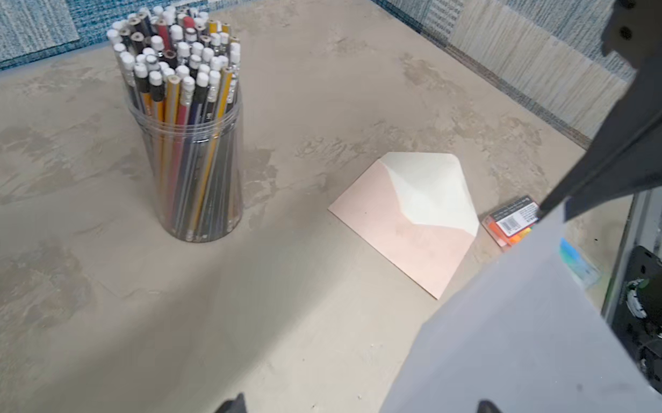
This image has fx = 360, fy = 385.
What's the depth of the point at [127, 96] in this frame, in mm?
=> The point at [127, 96] sits about 265 millimeters away.
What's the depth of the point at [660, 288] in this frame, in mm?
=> The point at [660, 288] sits about 394 millimeters away.
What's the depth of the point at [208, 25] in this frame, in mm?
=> The point at [208, 25] sits about 264 millimeters away.
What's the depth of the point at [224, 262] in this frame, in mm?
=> The point at [224, 262] sits about 372 millimeters away.
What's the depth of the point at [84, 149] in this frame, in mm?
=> The point at [84, 149] sits about 418 millimeters away.
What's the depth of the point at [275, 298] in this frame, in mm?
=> The point at [275, 298] sits about 360 millimeters away.
